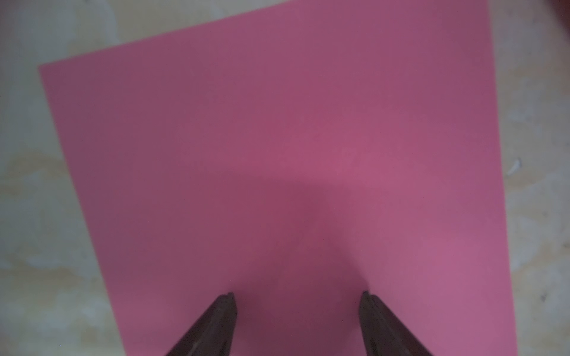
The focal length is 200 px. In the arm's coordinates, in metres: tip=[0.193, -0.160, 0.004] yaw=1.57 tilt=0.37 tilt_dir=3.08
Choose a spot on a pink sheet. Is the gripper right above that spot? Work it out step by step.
Pink sheet: at (280, 142)
Going straight down, the gripper lands at: (289, 297)
Gap right in the image ≈ -0.004 m
Gap up in the image ≈ 0.068 m
Image right, in the arm's axes = (cos(yaw), sin(yaw)) = (cos(1.57), sin(1.57)) = (0.001, 1.000)
Image up, in the arm's axes = (-sin(yaw), cos(yaw)) = (-1.000, 0.001)
Move = gap right × image right + gap up × image up = -0.004 × (0.001, 1.000) + 0.068 × (-1.000, 0.001) = (-0.068, -0.004) m
New position = tip + move = (0.193, -0.160) + (-0.068, -0.004) = (0.125, -0.164) m
Distance to move = √((-0.068)² + (-0.004)²) = 0.068 m
Lined up (within 0.02 m)? 0.068 ≥ 0.02, so no
